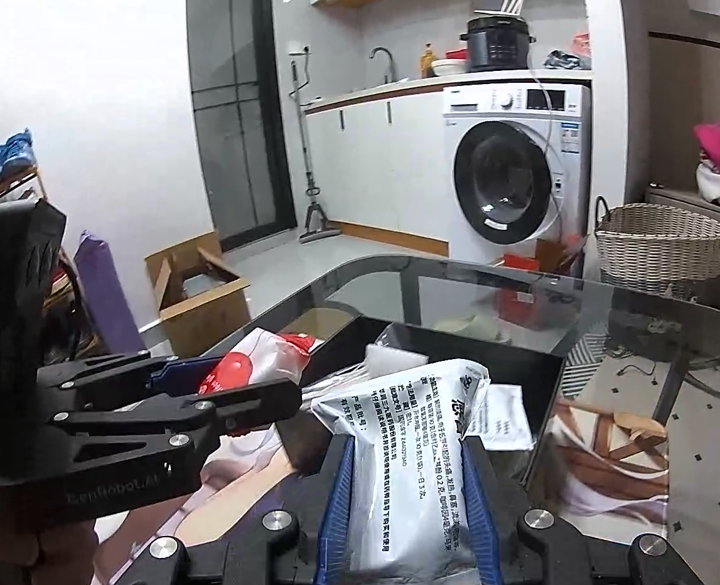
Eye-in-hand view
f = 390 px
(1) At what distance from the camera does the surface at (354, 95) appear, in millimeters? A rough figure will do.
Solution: ~1971 millimeters.
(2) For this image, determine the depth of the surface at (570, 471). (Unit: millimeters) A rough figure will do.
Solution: ~225 millimeters.
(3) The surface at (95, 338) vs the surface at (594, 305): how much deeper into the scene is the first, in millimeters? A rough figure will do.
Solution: ~640 millimeters.
